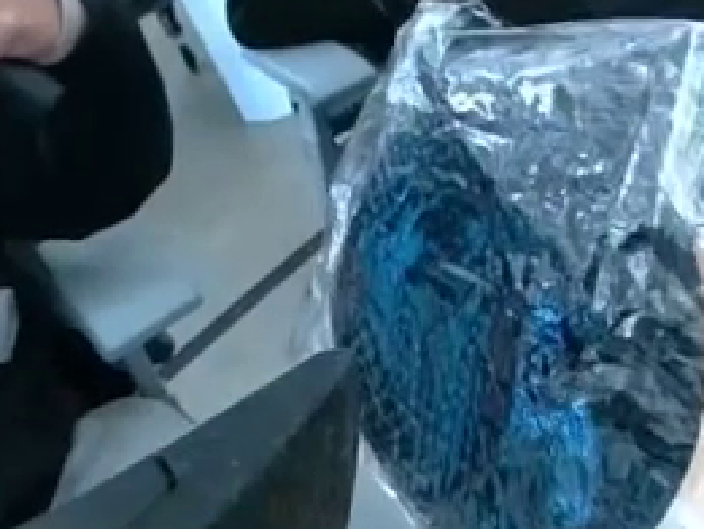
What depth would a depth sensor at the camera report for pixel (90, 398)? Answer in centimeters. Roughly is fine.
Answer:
92cm.
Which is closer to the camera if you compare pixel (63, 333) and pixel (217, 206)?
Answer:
Pixel (63, 333).
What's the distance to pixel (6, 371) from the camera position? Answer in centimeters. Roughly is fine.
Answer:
81cm.
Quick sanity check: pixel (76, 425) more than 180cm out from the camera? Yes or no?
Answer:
No.
